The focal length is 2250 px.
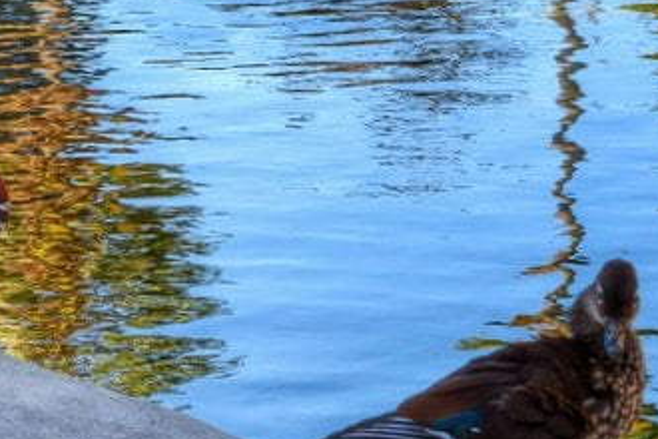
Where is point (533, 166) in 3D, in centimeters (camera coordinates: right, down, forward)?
(105, -27, 1165)

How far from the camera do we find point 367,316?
30.7 ft

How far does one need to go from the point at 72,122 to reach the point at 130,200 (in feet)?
5.98

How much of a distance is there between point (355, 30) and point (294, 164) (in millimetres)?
3790

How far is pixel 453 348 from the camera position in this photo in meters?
8.88

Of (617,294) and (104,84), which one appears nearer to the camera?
(617,294)

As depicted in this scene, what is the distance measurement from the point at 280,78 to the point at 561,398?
826cm

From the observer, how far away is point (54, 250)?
10413 millimetres

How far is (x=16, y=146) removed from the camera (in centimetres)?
1225

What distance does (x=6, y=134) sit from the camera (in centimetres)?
1254

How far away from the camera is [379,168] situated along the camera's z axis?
11.7 m

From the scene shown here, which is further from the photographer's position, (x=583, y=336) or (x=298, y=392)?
(x=298, y=392)

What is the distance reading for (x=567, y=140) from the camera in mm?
12170

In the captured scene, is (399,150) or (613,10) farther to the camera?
(613,10)

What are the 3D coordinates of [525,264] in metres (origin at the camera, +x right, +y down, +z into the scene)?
(0.87, 0.20, 9.98)

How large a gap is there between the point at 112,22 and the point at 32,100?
103 inches

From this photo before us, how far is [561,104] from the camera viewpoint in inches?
514

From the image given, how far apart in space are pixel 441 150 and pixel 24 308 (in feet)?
10.6

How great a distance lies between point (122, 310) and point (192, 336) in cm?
49

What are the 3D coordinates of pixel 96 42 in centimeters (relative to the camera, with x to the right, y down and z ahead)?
(-158, -120, 1521)

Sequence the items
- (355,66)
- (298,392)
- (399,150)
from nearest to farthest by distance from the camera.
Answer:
(298,392) < (399,150) < (355,66)

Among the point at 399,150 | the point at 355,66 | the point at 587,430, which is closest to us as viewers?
the point at 587,430

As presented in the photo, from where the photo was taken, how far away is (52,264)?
33.5 ft
